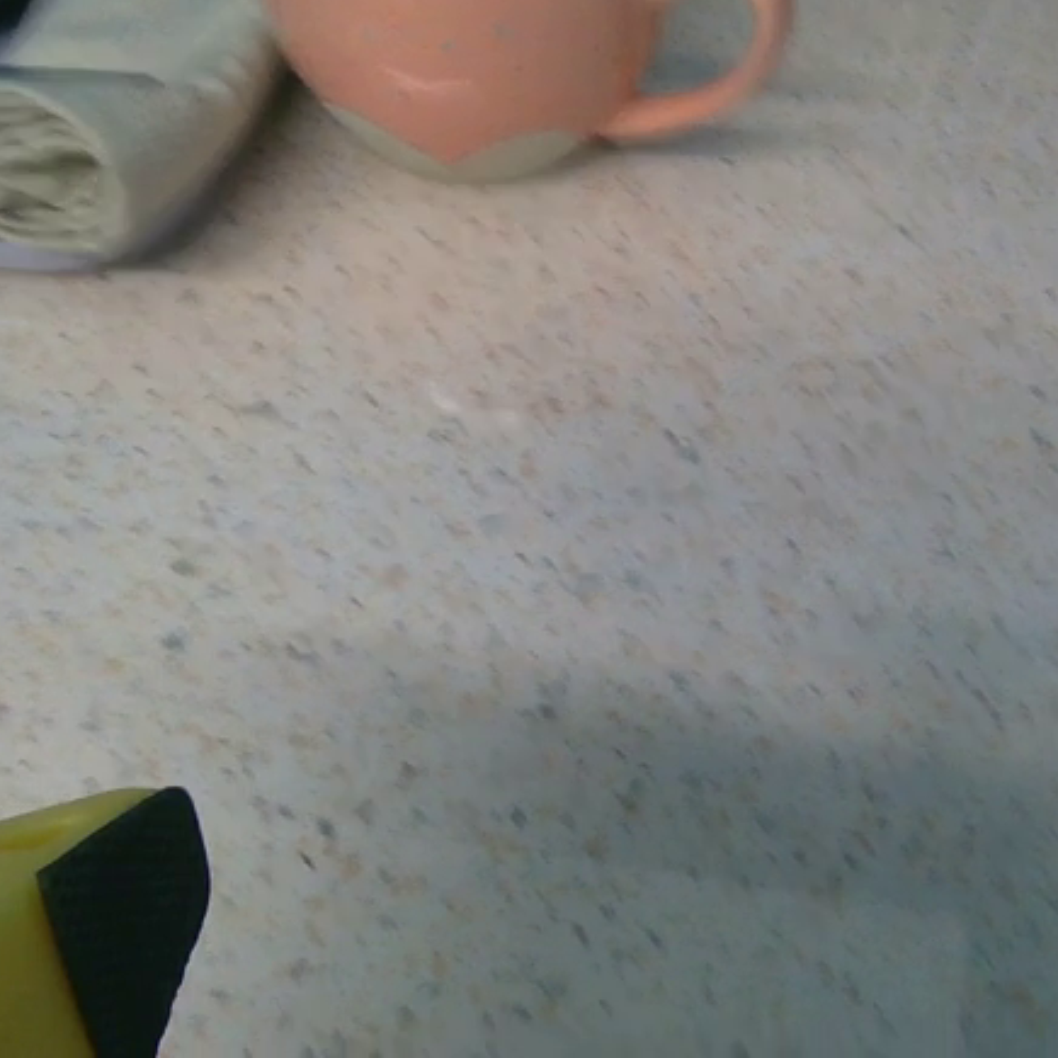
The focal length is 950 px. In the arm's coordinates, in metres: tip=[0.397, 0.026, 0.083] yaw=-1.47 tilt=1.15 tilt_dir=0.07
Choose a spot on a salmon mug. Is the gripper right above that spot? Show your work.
Salmon mug: at (493, 15)
Where the gripper would land: (632, 998)
Gap right in the picture ≈ -0.034 m
Gap up in the picture ≈ 0.186 m
Picture right, in the arm's axes = (cos(yaw), sin(yaw)) = (cos(-1.47), sin(-1.47)) = (0.101, -0.995)
Picture up, in the arm's axes = (-sin(yaw), cos(yaw)) = (0.995, 0.101)
Move = gap right · picture right + gap up · picture up = -0.034 · (0.101, -0.995) + 0.186 · (0.995, 0.101) = (0.182, 0.053) m
New position = tip + move = (0.397, 0.026) + (0.182, 0.053) = (0.579, 0.079) m
Length of the move = √(0.182² + 0.053²) = 0.190 m
Lined up (within 0.02 m)? 0.190 ≥ 0.02, so no
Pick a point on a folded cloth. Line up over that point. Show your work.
Folded cloth: at (59, 110)
Where the gripper would land: (632, 998)
Gap right in the picture ≈ -0.124 m
Gap up in the picture ≈ 0.156 m
Picture right, in the arm's axes = (cos(yaw), sin(yaw)) = (cos(-1.47), sin(-1.47)) = (0.101, -0.995)
Picture up, in the arm's axes = (-sin(yaw), cos(yaw)) = (0.995, 0.101)
Move = gap right · picture right + gap up · picture up = -0.124 · (0.101, -0.995) + 0.156 · (0.995, 0.101) = (0.143, 0.139) m
New position = tip + move = (0.397, 0.026) + (0.143, 0.139) = (0.540, 0.165) m
Length of the move = √(0.143² + 0.139²) = 0.199 m
Lined up to begin with (within 0.02 m)? 0.199 ≥ 0.02, so no
